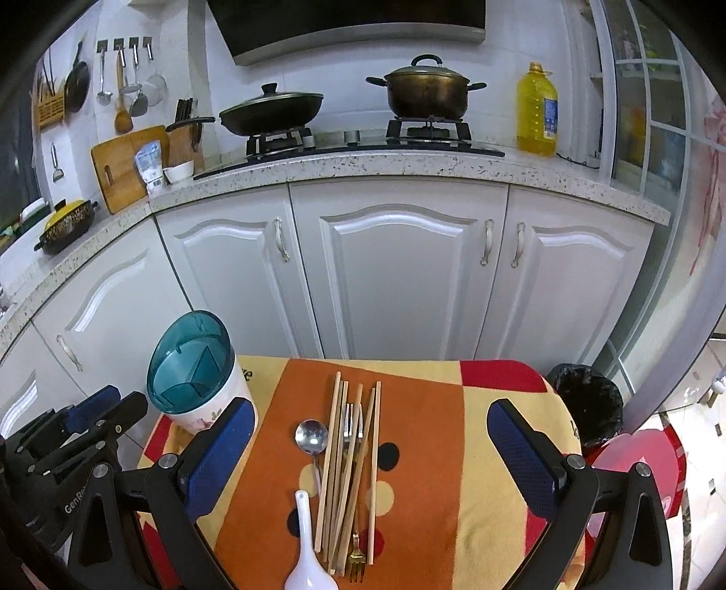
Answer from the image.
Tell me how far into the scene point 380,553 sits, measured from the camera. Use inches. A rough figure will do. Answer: 8
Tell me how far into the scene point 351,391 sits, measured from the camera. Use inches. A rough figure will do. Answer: 15
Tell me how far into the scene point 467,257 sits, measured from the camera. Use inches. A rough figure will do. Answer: 22
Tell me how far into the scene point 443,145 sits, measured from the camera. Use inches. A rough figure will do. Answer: 20
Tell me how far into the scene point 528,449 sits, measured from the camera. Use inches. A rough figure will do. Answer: 3
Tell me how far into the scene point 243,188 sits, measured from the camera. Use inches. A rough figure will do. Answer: 20
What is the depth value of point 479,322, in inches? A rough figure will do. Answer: 26
